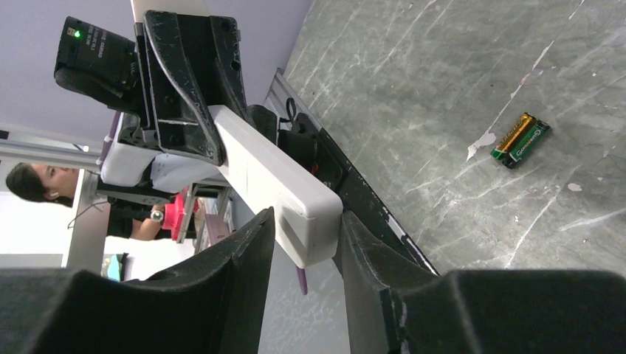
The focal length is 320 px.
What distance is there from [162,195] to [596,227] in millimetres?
588

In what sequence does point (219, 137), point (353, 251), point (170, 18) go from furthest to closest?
point (170, 18)
point (219, 137)
point (353, 251)

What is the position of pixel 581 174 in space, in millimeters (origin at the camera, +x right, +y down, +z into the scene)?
(186, -1, 225)

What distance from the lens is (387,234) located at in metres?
0.377

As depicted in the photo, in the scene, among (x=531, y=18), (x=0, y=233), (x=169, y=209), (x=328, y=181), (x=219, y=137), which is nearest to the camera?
(x=219, y=137)

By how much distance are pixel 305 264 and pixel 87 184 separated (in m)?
0.903

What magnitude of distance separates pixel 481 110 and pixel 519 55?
53mm

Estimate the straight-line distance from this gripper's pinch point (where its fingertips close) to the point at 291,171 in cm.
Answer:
2.2

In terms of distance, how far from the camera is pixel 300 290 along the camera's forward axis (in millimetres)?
516

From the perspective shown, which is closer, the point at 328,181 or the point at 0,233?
the point at 328,181

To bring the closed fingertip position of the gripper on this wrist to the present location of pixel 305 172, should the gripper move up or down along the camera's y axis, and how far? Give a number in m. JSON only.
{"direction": "up", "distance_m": 0.020}

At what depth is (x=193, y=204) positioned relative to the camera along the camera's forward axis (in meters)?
1.338

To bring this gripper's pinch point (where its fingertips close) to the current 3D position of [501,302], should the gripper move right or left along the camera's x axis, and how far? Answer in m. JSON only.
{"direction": "right", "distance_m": 0.024}

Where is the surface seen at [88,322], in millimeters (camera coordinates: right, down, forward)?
(-26, 16, 35)

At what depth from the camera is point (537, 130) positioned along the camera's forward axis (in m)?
0.246

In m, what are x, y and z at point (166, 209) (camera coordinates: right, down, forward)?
(-0.654, 0.147, 1.370)

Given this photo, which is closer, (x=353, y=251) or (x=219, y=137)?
(x=353, y=251)

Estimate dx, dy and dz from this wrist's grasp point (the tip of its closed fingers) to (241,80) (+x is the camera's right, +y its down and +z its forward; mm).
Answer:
(-52, -90, 91)

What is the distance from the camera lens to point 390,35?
1.389 ft

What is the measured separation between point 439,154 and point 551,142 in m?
0.102

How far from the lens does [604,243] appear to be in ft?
0.687

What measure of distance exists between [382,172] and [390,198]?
37mm

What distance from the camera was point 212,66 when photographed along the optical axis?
9.35 inches

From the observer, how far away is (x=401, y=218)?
14.24 inches

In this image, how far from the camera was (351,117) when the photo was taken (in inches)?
18.58

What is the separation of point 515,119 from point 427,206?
4.54 inches

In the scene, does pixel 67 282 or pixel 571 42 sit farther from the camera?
pixel 571 42
